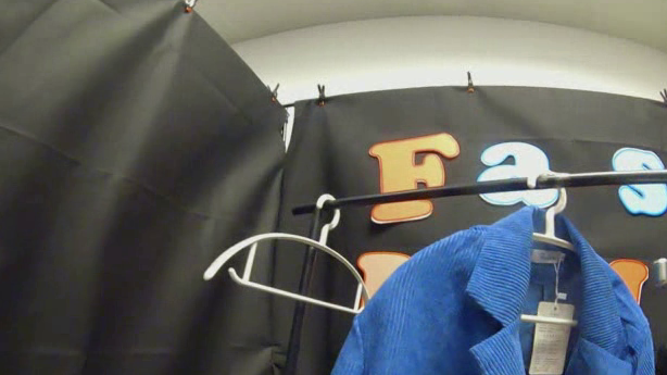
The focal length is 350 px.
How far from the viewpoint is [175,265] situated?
0.669 metres

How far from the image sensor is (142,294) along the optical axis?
0.570m

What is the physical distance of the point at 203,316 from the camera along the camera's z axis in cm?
70.9

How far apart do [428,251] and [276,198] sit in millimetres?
881

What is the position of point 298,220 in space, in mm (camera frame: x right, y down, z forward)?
(-108, 112, 1056)

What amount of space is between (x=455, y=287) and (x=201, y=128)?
763mm

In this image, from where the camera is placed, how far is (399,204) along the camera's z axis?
36.92 inches

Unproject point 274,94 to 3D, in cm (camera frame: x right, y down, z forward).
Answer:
(-21.0, -40.4, 124.7)

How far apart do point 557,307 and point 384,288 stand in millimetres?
214

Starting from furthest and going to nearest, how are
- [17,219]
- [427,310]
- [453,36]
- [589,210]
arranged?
[453,36], [589,210], [17,219], [427,310]

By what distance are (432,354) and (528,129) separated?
3.022 feet

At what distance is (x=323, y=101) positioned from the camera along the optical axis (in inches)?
51.93

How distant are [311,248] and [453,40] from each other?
2010 mm

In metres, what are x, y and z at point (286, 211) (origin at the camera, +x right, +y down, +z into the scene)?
(-0.149, 0.084, 1.090)

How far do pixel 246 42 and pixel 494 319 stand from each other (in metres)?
3.032

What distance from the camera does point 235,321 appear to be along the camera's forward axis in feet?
2.651

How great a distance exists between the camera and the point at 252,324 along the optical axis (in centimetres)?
87.5

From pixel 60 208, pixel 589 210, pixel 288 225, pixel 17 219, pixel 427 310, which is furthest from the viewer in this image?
pixel 288 225

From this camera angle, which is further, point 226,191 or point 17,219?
point 226,191

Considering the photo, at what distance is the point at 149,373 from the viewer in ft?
1.708

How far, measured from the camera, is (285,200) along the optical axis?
111.1 centimetres

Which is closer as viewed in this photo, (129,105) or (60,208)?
(60,208)

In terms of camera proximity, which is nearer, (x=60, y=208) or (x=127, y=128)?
(x=60, y=208)
